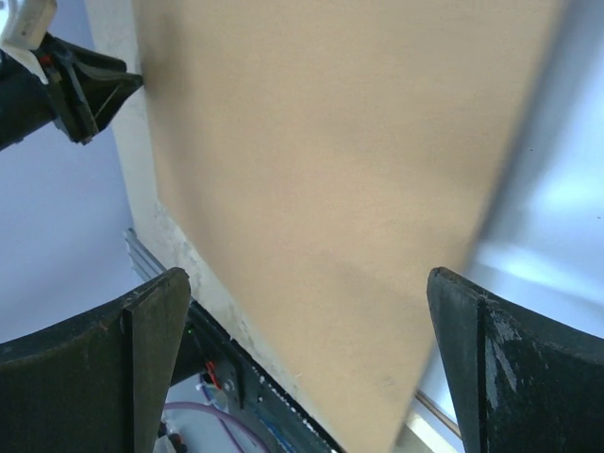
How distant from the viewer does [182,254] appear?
1.689ft

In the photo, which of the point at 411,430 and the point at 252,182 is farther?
the point at 252,182

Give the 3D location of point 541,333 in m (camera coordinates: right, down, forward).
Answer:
(0.050, 0.022, 0.083)

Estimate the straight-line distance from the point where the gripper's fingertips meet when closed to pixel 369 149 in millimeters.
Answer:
89

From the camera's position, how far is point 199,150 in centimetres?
38.0

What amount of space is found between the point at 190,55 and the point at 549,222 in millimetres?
300

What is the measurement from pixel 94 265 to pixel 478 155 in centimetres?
69.5

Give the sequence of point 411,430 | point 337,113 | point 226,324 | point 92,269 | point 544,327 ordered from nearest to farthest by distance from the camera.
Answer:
point 544,327 → point 337,113 → point 411,430 → point 226,324 → point 92,269

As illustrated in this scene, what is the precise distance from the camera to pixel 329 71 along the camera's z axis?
0.22 metres

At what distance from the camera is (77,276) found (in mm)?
693

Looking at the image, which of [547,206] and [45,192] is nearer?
[547,206]

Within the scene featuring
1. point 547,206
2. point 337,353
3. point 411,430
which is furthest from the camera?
point 337,353

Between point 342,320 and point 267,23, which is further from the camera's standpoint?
point 342,320

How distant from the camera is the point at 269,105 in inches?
10.67

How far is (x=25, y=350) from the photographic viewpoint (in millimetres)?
75

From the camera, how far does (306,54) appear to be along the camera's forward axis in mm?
229

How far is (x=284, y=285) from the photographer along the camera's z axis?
32.6 centimetres

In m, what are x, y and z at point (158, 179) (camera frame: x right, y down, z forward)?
(-0.176, -0.057, 0.505)

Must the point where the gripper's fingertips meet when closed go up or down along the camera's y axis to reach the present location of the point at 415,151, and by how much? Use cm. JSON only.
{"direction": "up", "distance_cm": 5.2}

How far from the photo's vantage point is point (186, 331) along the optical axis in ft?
1.67

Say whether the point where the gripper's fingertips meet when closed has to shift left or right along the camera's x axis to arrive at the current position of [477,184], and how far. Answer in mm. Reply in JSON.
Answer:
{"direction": "right", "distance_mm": 70}

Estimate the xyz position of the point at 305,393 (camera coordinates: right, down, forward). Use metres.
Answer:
(0.003, 0.144, 0.350)

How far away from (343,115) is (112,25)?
1.274 feet

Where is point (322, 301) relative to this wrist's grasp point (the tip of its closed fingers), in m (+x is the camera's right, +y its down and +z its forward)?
(0.012, 0.035, 0.137)

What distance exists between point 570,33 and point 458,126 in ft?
0.16

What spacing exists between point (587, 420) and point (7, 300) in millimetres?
769

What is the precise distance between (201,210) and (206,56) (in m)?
0.16
